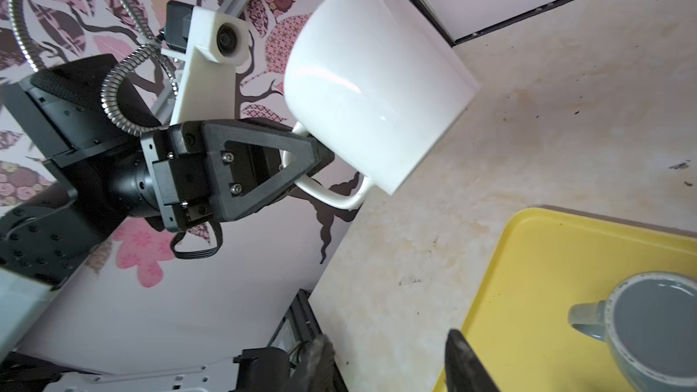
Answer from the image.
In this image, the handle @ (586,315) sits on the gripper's right.
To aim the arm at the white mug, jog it 0.6 centimeters to the left and 6.3 centimeters up.
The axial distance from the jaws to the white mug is 8.8 centimeters.
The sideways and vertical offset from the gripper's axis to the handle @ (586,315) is 13.8 centimeters to the right and 8.1 centimeters down.
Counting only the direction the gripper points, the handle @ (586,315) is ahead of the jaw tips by 8.3 centimeters.
